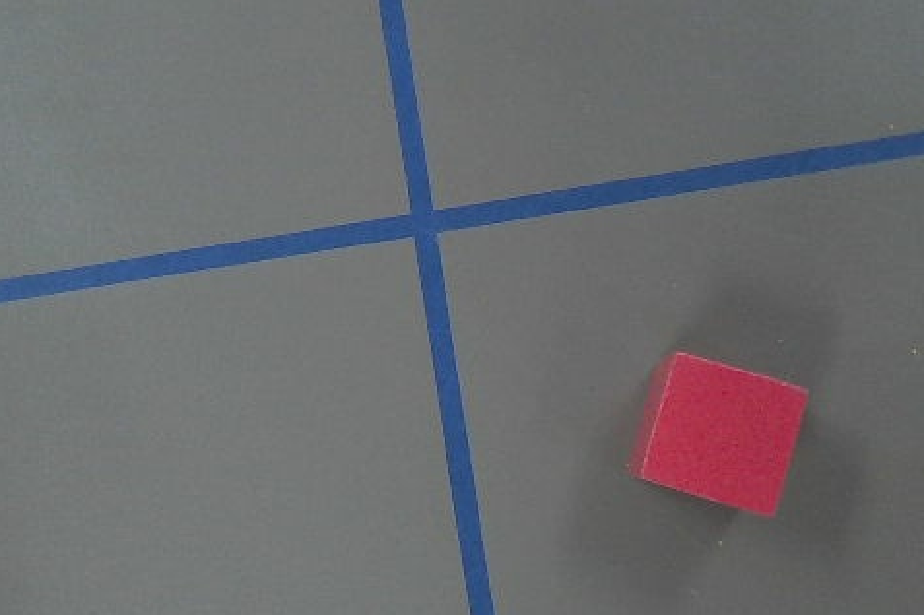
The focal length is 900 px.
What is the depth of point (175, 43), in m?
0.40
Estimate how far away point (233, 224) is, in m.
0.40
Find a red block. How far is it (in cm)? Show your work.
Pixel: (719, 427)
Edge pixels: (700, 495), (735, 368)
Span in pixels = √((735 − 700)² + (495 − 368)²) = 132 px
Real span ≈ 4.9 cm
Depth = focal length × real span / span in pixels = 900 × 4.9 / 132 = 33.4 cm
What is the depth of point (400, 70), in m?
0.40
